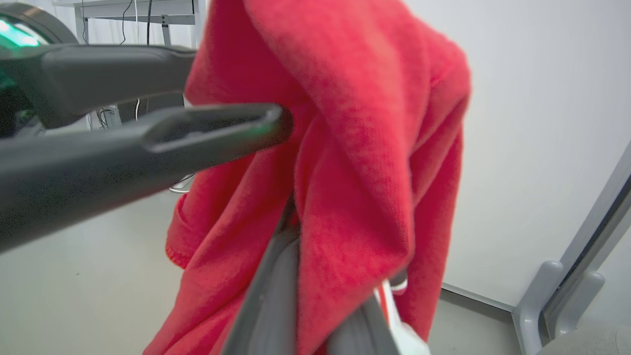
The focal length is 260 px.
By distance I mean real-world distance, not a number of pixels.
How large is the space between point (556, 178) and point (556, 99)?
15.6cm

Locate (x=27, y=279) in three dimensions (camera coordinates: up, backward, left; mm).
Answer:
(-294, -680, 830)

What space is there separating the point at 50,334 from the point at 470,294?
1039 millimetres

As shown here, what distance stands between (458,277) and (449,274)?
22 mm

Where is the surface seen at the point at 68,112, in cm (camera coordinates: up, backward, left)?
(2.0, -7.4, 7.4)

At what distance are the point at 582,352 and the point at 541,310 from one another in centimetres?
37.3

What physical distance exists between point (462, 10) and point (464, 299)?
73.8cm

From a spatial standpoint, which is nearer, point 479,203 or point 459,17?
point 459,17

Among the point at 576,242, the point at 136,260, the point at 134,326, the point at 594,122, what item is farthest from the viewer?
the point at 136,260

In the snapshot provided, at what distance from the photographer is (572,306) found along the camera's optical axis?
0.559 meters

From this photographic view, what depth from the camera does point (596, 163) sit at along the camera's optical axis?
458 millimetres

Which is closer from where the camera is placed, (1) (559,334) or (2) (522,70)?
(2) (522,70)

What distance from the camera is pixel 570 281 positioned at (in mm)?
554

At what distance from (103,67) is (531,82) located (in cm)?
61.6

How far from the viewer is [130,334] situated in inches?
22.68

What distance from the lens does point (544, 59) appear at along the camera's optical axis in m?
0.439

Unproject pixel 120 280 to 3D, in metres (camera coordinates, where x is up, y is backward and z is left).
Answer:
(-0.295, -0.707, 0.555)

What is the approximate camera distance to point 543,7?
0.414 meters

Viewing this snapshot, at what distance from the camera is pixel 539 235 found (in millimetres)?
546

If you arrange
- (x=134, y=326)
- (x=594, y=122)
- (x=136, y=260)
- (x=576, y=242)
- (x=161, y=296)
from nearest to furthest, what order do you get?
(x=594, y=122), (x=576, y=242), (x=134, y=326), (x=161, y=296), (x=136, y=260)

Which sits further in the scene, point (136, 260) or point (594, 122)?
point (136, 260)

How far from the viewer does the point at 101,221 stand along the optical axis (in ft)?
3.065

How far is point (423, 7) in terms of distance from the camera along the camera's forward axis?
48.9 centimetres
